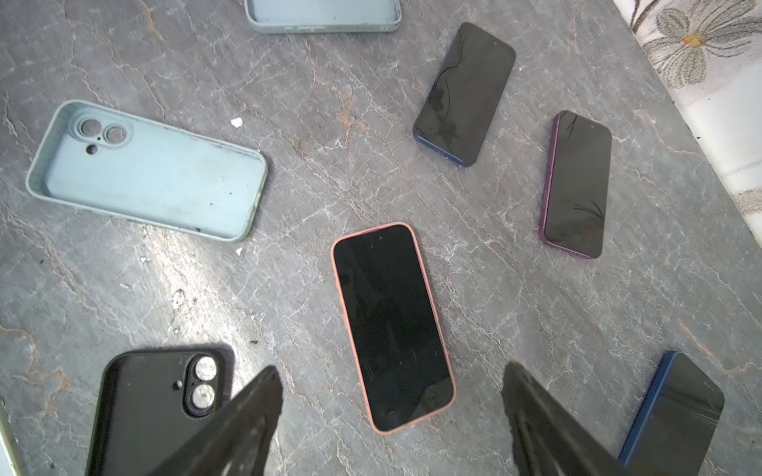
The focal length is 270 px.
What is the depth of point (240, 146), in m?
0.229
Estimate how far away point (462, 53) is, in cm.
28.6
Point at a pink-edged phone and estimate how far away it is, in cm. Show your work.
Location: (392, 325)
Endpoints: (351, 338), (435, 316)
Size in pixels = sqrt((435 - 351)^2 + (338 - 316)^2) = 87 px
Physical size: about 7.4 cm
Depth = focal length * physical size / size in pixels = 270 * 7.4 / 87 = 23.0 cm
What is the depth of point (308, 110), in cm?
25.0
